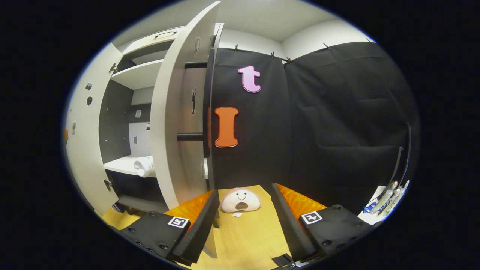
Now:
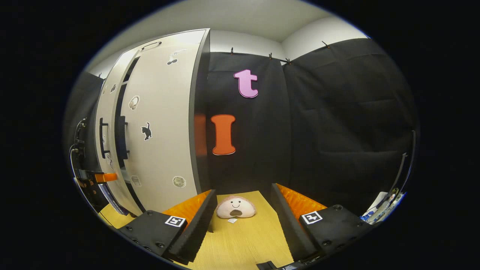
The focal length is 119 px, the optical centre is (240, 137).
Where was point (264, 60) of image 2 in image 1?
[266, 58]
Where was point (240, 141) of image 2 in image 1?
[243, 134]
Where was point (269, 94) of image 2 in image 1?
[270, 90]
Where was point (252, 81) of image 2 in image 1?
[255, 76]
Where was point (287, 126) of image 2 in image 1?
[287, 122]
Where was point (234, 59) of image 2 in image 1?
[238, 55]
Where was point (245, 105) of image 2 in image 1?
[248, 100]
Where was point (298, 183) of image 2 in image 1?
[298, 177]
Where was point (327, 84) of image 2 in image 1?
[326, 83]
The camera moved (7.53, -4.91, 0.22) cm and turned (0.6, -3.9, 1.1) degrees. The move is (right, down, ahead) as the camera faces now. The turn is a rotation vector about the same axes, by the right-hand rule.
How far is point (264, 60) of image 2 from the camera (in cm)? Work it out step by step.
Same point in image 1: (266, 58)
Lens distortion: too large to triangulate
Depth by eye: about 89.5 cm
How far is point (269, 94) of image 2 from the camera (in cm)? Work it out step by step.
Same point in image 1: (270, 90)
Lens distortion: too large to triangulate
Depth by eye: about 88.5 cm
